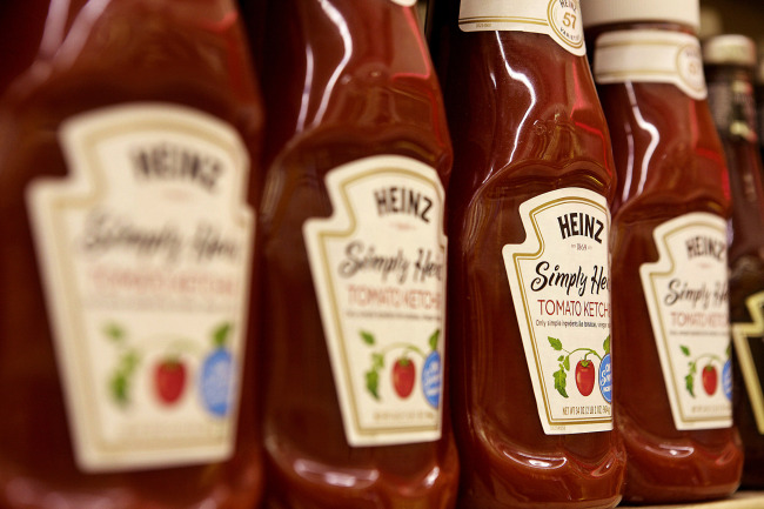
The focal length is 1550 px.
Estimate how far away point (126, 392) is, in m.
0.46
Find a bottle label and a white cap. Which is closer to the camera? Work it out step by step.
Bottle label: pixel (147, 283), depth ≈ 46.7 cm
White cap: pixel (730, 51), depth ≈ 78.0 cm
Compare the depths: 46.7 < 78.0
Answer: bottle label
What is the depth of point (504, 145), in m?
0.60
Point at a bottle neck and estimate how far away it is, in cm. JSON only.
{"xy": [649, 57], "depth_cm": 69.1}
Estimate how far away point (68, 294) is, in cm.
45.8
